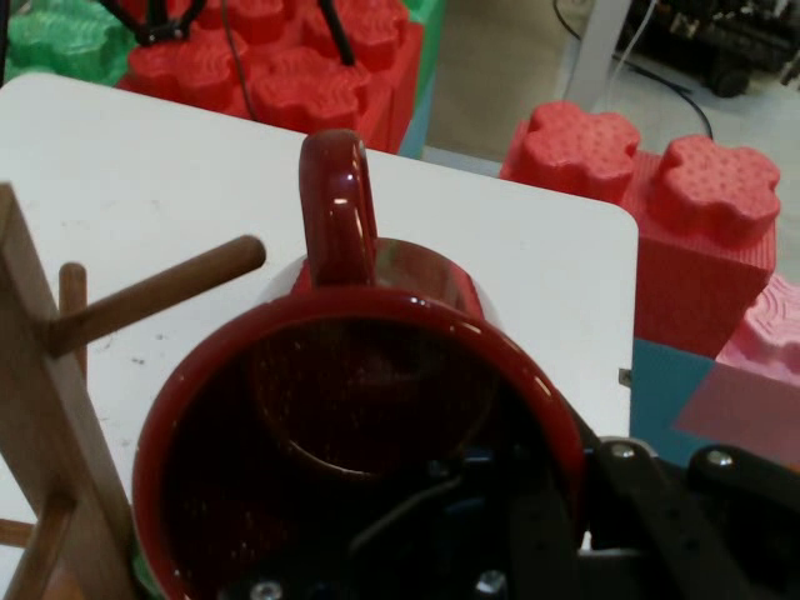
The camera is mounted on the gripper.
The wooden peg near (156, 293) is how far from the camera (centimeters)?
20.1 centimeters
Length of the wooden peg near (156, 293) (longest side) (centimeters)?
6.5 centimeters
